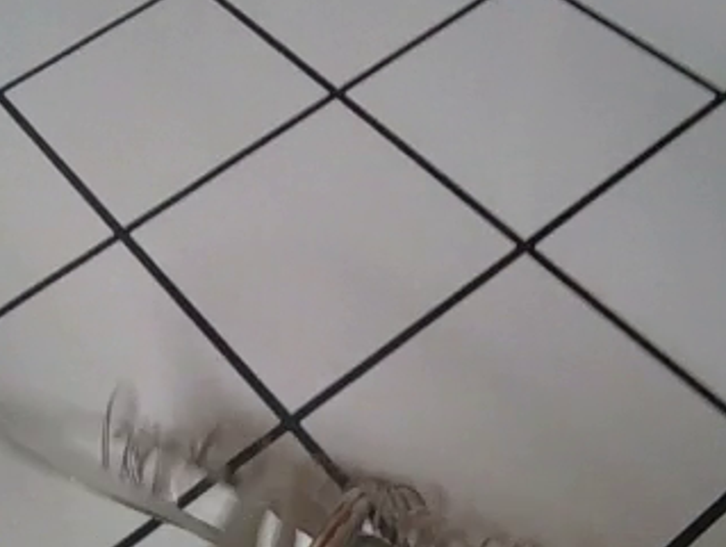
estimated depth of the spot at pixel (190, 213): 32.4 cm
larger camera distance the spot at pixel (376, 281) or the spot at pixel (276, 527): the spot at pixel (376, 281)
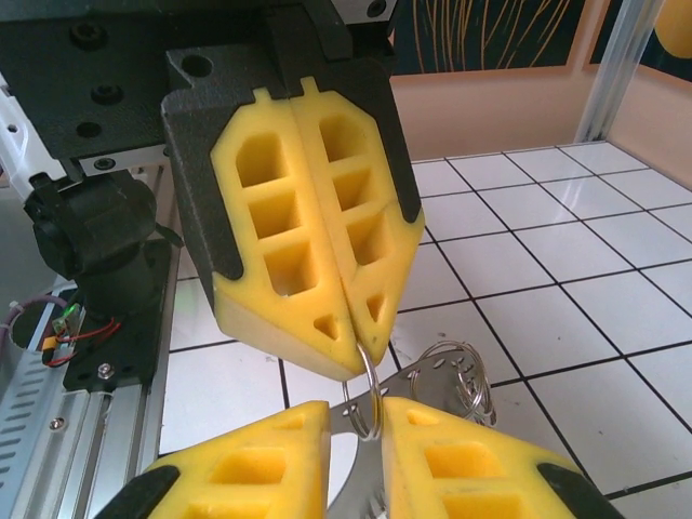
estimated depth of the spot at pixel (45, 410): 33.9 cm
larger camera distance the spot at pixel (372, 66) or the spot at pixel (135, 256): the spot at pixel (135, 256)
